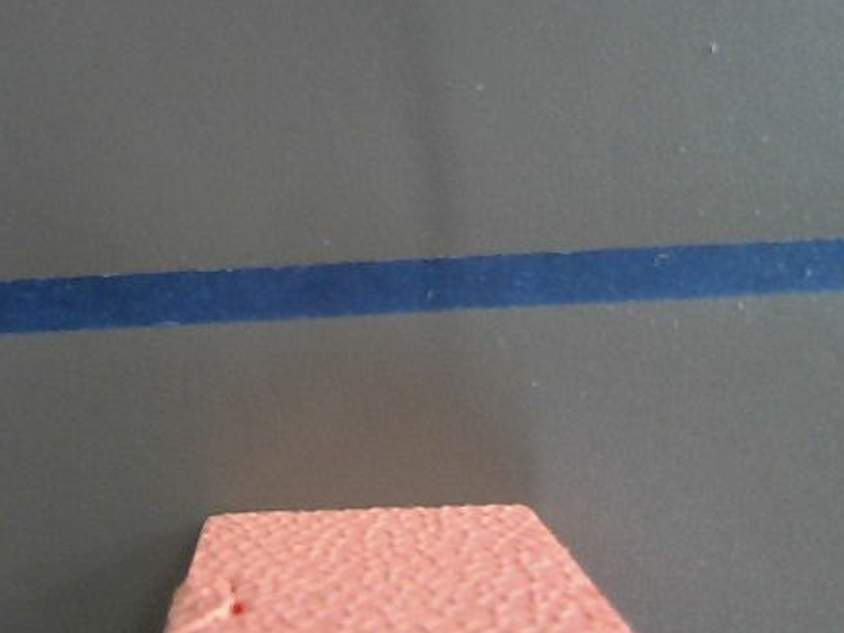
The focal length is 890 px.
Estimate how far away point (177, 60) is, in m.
0.16
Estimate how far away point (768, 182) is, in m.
0.17
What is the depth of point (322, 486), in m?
0.17
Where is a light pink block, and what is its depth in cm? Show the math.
Position in the image: (370, 611)
Edges: (171, 610), (613, 610)
Apparent size = 613 − 171 = 442 px
Actual size ≈ 5.9 cm
Distance = focal length × actual size / apparent size = 890 × 5.9 / 442 = 11.9 cm
